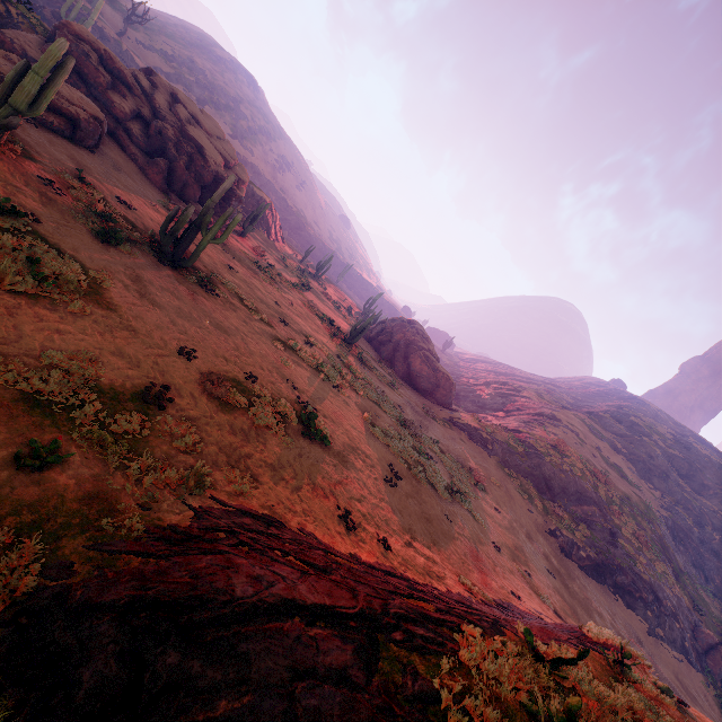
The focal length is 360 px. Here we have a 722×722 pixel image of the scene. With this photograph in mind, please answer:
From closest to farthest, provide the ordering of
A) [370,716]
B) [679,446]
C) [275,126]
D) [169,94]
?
[370,716] → [169,94] → [679,446] → [275,126]

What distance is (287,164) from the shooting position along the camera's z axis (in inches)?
2995

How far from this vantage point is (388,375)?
30.3 meters

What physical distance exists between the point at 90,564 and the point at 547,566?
74.3 feet

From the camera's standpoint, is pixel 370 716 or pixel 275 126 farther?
pixel 275 126

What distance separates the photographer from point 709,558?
4138 centimetres

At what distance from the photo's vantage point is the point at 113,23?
177ft

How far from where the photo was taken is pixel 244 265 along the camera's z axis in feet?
71.8

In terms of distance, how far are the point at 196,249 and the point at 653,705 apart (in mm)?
16583

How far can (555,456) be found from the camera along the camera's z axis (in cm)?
3319

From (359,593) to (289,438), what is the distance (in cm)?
584

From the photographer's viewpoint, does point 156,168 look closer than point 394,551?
No

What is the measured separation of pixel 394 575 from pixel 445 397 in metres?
27.8

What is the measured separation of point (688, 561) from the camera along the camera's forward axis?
39.6m

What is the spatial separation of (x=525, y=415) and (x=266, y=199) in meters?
39.9

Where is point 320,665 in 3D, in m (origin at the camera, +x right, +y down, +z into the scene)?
(-0.34, 2.58, 3.07)

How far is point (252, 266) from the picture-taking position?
23297mm

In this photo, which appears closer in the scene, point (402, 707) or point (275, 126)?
point (402, 707)

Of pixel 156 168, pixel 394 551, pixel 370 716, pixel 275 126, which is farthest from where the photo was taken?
pixel 275 126

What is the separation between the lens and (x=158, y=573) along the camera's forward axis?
3857mm

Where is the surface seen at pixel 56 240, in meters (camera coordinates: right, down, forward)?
(-7.51, -2.97, 8.92)

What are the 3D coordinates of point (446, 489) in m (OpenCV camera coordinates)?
(4.06, 6.11, 17.22)

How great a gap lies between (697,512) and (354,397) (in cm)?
5523
